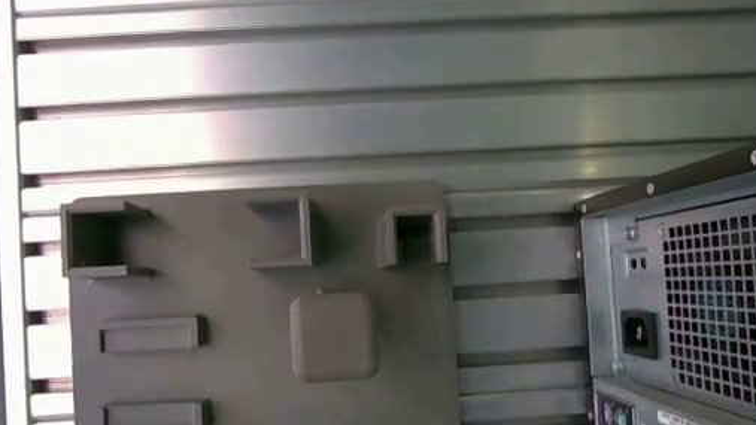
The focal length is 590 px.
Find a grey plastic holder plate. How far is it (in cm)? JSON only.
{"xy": [246, 331], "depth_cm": 33.5}
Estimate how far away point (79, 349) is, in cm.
33.4
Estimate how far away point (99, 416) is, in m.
0.32
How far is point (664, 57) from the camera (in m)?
0.35
